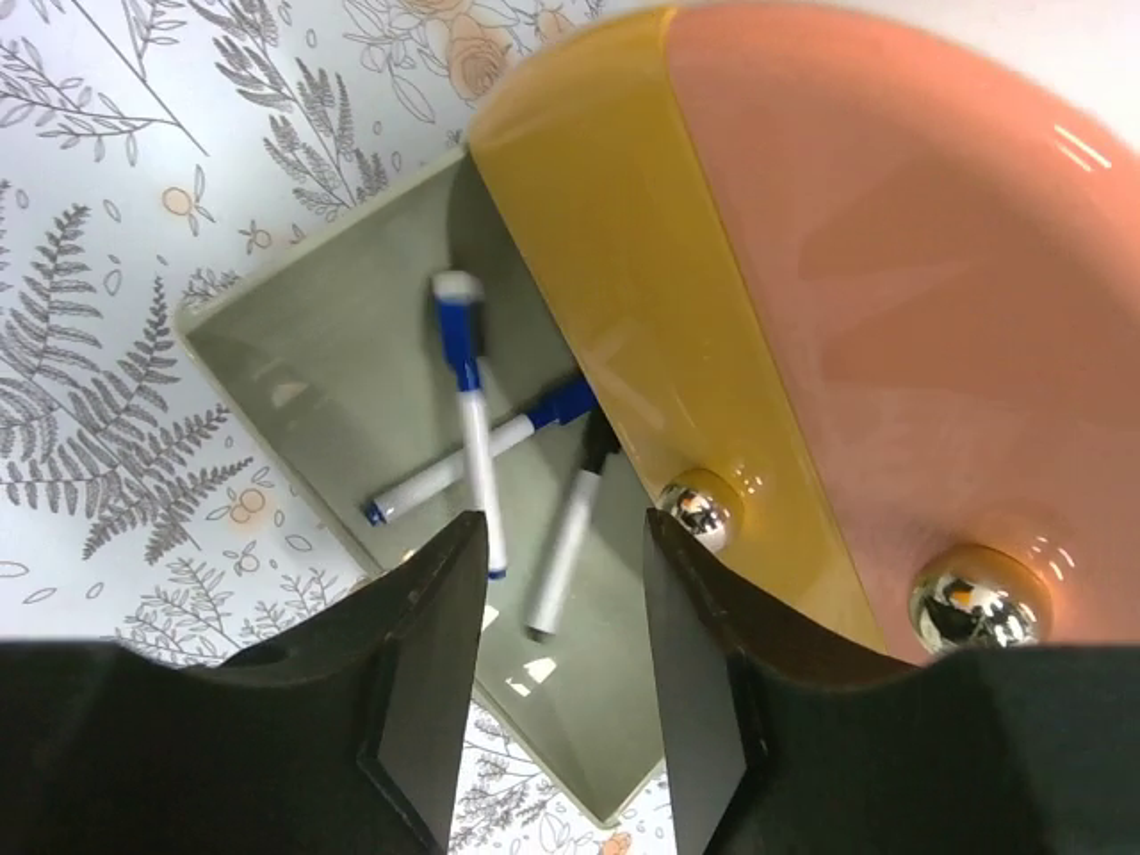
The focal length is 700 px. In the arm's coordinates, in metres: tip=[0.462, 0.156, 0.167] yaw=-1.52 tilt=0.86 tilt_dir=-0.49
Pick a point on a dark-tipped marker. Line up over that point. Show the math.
Dark-tipped marker: at (565, 545)
Going straight down, the gripper lands at: (387, 438)
Error right in the image ≈ 0.070 m
Error up in the image ≈ -0.051 m
Image right, in the arm's axes = (cos(yaw), sin(yaw)) = (cos(-1.52), sin(-1.52)) = (0.051, -0.999)
Image up, in the arm's axes = (-sin(yaw), cos(yaw)) = (0.999, 0.051)
Move = error right × image right + error up × image up = 0.070 × (0.051, -0.999) + (-0.051) × (0.999, 0.051) = (-0.047, -0.073) m
Target = tip + move = (0.462, 0.156) + (-0.047, -0.073) = (0.415, 0.083) m
Distance to move = √((-0.047)² + (-0.073)²) = 0.087 m
Lined up already (within 0.02 m)? 0.087 ≥ 0.02, so no
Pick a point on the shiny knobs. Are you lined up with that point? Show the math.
Shiny knobs: at (973, 608)
Going straight down, the gripper lands at: (387, 438)
Error right in the image ≈ 0.048 m
Error up in the image ≈ -0.007 m
Image right, in the arm's axes = (cos(yaw), sin(yaw)) = (cos(-1.52), sin(-1.52)) = (0.051, -0.999)
Image up, in the arm's axes = (-sin(yaw), cos(yaw)) = (0.999, 0.051)
Move = error right × image right + error up × image up = 0.048 × (0.051, -0.999) + (-0.007) × (0.999, 0.051) = (-0.005, -0.048) m
Target = tip + move = (0.462, 0.156) + (-0.005, -0.048) = (0.457, 0.108) m
Distance to move = √((-0.005)² + (-0.048)²) = 0.048 m
Lined up (within 0.02 m)? 0.048 ≥ 0.02, so no
